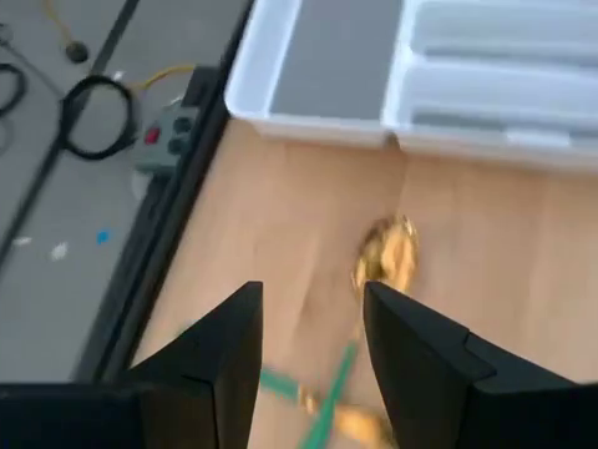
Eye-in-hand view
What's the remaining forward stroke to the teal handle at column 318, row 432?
approx. 10.1 cm
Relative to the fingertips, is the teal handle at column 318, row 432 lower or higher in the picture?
lower
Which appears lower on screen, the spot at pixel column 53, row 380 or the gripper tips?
the spot at pixel column 53, row 380
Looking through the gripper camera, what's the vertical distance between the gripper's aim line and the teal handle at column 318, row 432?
down 15.5 cm
